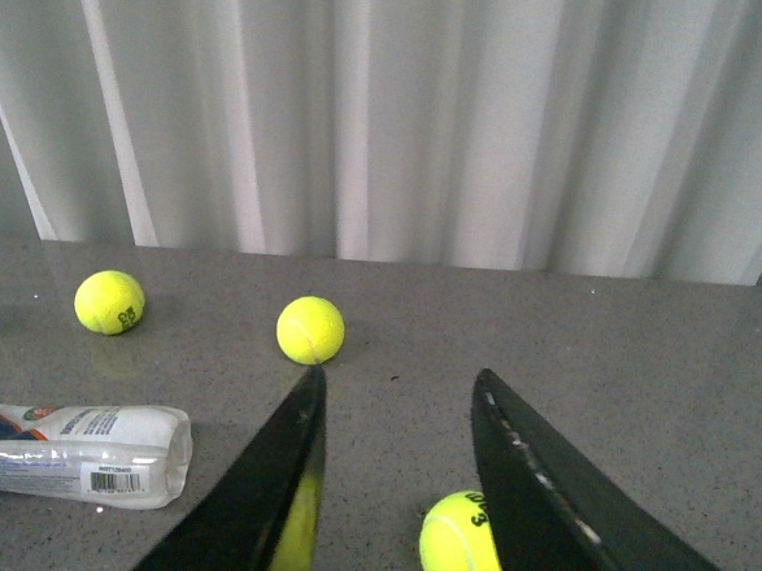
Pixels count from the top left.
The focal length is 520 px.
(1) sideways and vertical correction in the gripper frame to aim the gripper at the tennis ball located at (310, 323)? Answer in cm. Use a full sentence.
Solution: In the end effector's frame, pointing the fingers straight at the tennis ball located at (310, 323) calls for a shift of 4.4cm left and 22.8cm down.
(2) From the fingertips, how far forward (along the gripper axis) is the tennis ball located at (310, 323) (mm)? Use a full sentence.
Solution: Ignoring sideways offset, the tennis ball located at (310, 323) is ahead of the fingertips along the tool axis by 327mm.
